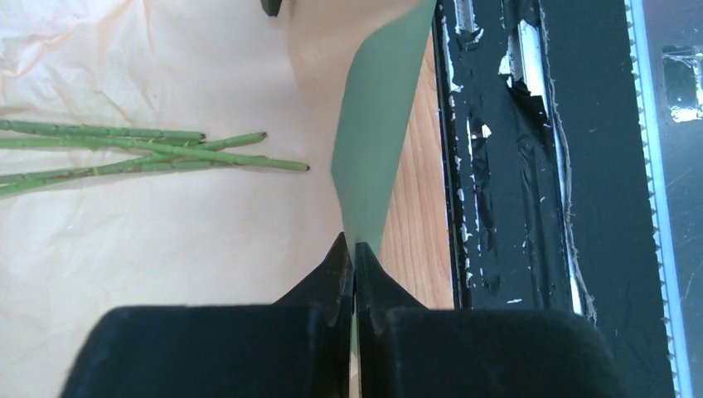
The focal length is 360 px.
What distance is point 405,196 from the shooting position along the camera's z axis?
0.22m

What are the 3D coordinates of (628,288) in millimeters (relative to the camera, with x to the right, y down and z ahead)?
(163, 51, 213)

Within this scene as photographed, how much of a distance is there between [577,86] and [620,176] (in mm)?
61

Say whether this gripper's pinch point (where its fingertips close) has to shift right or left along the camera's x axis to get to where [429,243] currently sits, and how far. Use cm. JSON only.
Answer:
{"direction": "right", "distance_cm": 4.4}

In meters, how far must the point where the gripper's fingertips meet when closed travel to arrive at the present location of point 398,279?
0.07

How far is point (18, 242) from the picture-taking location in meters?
0.21

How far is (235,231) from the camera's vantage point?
0.21m

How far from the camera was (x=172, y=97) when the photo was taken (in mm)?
215

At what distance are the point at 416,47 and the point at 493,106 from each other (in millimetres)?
60

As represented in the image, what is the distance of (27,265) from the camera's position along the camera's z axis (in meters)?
0.21

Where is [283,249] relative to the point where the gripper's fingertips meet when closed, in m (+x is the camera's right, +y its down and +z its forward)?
(-0.044, 0.010, 0.064)

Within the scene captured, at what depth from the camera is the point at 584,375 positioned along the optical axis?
31mm

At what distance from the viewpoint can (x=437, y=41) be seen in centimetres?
22.3

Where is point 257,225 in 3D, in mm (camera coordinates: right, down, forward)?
(-60, 14, 213)

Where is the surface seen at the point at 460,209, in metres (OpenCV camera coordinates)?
(0.062, 0.004, 0.218)

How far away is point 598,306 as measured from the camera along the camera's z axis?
0.21 meters

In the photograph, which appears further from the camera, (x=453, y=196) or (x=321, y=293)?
(x=453, y=196)

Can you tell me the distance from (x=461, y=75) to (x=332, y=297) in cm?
18.5

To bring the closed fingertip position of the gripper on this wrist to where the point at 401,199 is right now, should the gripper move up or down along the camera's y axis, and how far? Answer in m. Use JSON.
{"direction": "up", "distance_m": 0.020}

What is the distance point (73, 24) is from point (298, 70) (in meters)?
0.14

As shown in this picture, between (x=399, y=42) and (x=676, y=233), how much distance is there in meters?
0.21

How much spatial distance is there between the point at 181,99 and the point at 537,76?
0.22m

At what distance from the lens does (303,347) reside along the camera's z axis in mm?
33

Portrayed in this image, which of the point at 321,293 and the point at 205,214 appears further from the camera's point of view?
the point at 205,214

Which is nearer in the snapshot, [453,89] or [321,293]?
[321,293]
